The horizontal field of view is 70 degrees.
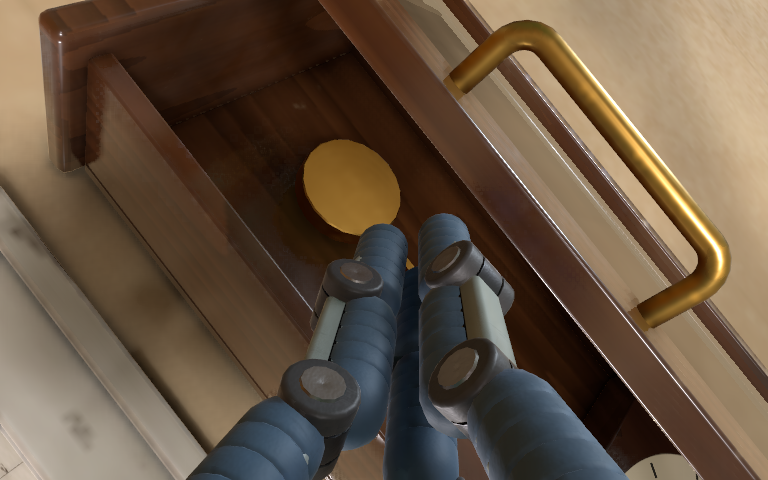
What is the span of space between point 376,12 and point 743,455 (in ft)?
0.633

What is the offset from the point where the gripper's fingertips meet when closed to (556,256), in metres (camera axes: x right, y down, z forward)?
(0.049, -0.004, 0.018)

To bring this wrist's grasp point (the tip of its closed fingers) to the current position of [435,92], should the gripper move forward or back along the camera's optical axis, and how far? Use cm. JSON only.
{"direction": "forward", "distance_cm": 1.9}

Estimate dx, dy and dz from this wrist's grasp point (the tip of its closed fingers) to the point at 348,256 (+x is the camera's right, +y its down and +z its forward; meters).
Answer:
(-0.038, 0.004, 0.273)

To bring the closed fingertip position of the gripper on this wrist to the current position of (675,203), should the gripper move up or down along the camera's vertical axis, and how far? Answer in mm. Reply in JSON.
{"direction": "up", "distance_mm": 22}

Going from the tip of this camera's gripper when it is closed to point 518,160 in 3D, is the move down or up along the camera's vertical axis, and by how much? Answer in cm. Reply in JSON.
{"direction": "up", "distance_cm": 3.9}

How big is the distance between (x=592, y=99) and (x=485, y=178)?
4.4cm

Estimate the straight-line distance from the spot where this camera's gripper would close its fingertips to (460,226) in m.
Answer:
0.019

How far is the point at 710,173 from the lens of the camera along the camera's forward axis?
79.0 centimetres

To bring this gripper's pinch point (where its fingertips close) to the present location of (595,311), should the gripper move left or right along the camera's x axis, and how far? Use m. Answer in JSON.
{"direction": "right", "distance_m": 0.062}

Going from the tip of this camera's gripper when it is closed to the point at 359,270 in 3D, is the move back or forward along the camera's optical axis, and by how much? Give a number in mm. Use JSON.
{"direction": "back", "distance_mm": 30}

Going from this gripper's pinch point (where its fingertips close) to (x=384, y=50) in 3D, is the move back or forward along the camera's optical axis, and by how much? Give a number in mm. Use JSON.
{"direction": "forward", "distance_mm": 22}

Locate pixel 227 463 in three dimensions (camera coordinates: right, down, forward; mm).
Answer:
(-23, 32, 79)

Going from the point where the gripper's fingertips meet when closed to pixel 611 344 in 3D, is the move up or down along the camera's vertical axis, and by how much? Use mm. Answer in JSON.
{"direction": "down", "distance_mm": 26}

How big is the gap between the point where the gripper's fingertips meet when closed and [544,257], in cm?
4.9

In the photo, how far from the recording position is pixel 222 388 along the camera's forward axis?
14.48 inches

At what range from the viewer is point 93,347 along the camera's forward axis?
1.061 ft

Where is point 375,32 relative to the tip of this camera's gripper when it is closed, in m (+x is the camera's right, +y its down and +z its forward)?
(-0.013, -0.081, 0.021)

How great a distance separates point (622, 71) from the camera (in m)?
0.788

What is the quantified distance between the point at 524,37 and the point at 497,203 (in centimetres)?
5.7
